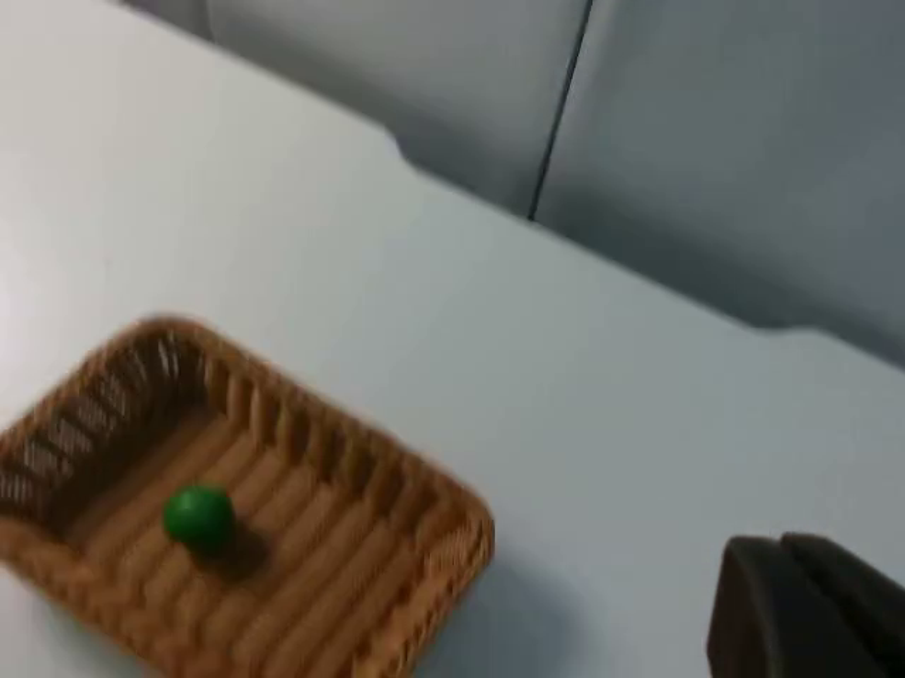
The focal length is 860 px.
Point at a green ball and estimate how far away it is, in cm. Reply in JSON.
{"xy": [200, 516], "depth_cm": 48.5}
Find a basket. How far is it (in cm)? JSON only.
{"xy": [359, 547], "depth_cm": 52.2}
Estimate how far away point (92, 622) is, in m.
0.43
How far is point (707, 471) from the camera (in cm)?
61.8
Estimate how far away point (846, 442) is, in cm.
64.3
